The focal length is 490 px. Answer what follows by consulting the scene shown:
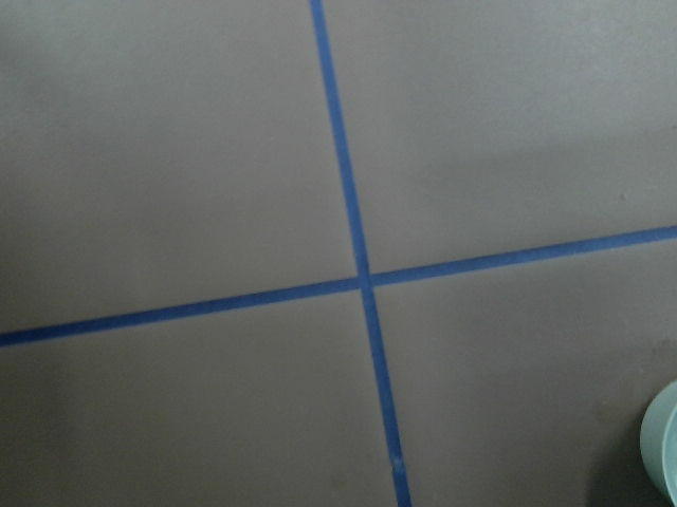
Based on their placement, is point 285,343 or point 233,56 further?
point 233,56

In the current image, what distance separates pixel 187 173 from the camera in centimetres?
38.5

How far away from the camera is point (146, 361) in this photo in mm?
368

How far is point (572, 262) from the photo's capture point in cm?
37.5

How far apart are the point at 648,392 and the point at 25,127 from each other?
0.52 metres

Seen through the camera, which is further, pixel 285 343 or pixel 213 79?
pixel 213 79

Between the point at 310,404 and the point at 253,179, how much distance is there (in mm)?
177

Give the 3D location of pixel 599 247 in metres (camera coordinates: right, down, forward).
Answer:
(0.199, -0.007, 0.377)

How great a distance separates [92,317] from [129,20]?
0.791 ft

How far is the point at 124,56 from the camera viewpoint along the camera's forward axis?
39.7 cm

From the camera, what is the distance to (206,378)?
0.37 metres

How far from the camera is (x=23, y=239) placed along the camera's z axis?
37.9 centimetres

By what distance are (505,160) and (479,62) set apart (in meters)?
0.08

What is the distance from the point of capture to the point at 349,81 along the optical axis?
1.289 feet

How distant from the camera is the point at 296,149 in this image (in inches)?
15.24

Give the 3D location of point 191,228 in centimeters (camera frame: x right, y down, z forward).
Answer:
(-11.3, -2.1, 38.0)

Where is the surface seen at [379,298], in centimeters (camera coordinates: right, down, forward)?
(3.1, 3.2, 37.3)

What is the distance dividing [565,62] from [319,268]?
25.7 cm

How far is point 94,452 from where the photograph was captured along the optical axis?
361 millimetres

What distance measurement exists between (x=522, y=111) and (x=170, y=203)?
0.936 feet
